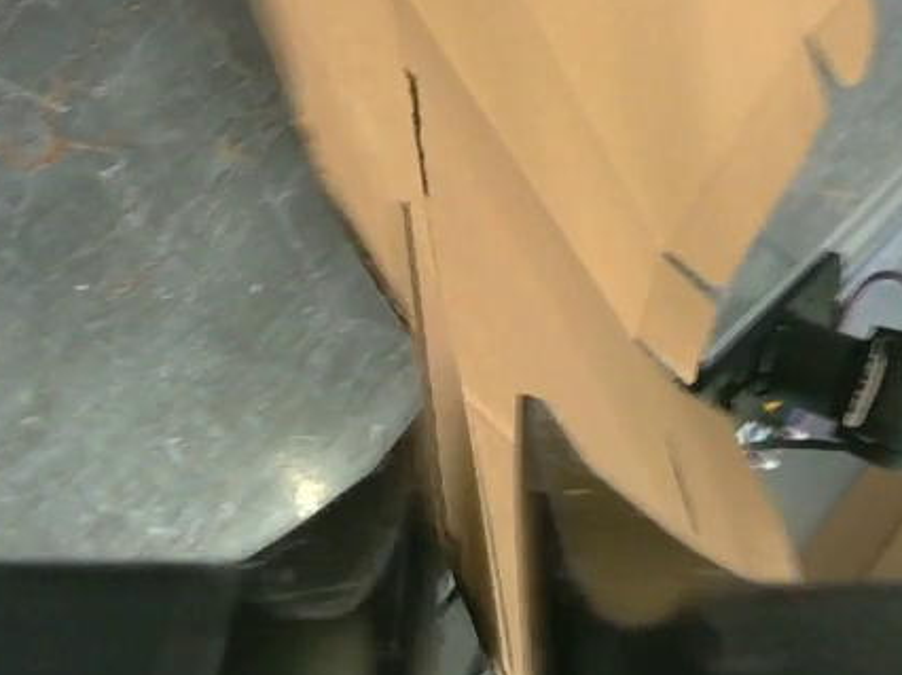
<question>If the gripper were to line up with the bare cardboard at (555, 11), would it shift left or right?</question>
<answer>right</answer>
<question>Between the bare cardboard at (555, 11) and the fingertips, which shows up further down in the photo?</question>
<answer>the fingertips</answer>
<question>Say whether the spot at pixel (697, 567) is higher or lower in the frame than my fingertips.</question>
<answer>lower</answer>
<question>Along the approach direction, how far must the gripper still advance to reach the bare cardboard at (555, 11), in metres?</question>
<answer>approx. 0.26 m</answer>
